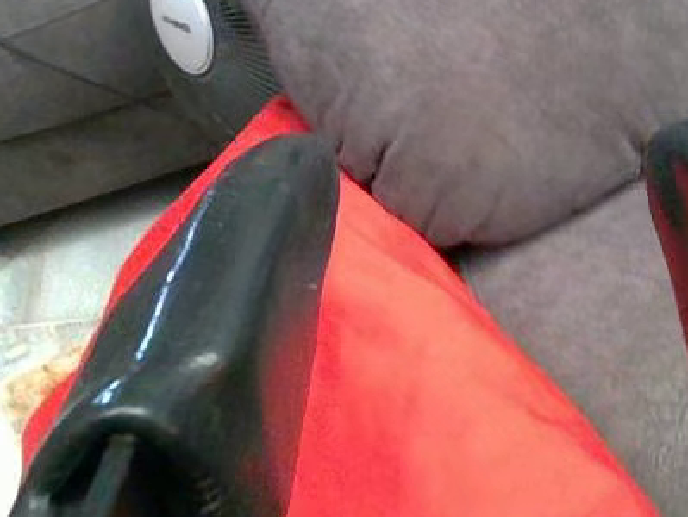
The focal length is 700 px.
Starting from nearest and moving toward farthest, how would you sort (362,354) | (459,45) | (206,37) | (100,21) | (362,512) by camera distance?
1. (362,512)
2. (362,354)
3. (459,45)
4. (206,37)
5. (100,21)

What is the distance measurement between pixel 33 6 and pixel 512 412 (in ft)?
2.440

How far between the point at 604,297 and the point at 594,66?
0.119 meters

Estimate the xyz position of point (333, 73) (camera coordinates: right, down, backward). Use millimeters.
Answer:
(-6, -94, -347)

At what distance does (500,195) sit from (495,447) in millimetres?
142

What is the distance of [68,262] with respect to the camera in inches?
39.58

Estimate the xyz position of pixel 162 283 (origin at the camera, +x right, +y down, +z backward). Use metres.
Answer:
(-0.016, 0.002, -0.065)

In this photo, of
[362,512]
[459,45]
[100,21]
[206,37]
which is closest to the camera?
[362,512]

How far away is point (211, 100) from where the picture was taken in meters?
0.700

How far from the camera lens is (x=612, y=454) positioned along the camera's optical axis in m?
0.278

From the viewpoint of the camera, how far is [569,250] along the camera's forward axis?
1.156 ft

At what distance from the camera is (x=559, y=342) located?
32.0cm

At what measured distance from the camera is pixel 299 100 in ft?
1.245

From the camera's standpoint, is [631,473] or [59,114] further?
[59,114]

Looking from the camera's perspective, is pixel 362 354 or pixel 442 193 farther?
pixel 442 193

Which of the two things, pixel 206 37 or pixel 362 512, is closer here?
pixel 362 512

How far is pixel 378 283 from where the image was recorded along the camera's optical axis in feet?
1.009

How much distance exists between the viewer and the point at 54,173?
92.4 cm

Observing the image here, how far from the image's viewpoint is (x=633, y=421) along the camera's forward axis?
0.930ft

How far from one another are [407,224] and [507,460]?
0.144 m

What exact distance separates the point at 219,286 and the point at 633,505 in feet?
0.681

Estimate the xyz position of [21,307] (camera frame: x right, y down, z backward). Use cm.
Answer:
(-41.6, 6.0, -95.0)

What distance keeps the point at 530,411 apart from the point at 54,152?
805 millimetres
